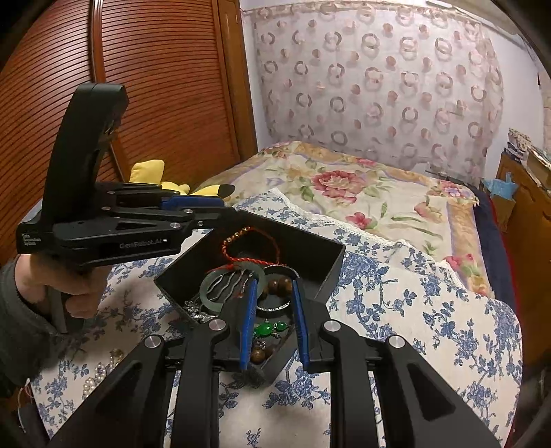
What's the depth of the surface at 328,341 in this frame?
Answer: 72 mm.
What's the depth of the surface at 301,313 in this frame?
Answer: 89 mm.
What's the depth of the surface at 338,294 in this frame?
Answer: 205 mm.
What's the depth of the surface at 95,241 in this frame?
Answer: 79 mm.
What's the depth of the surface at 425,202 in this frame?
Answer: 778 mm.
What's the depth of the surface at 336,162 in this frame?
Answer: 1137 mm.
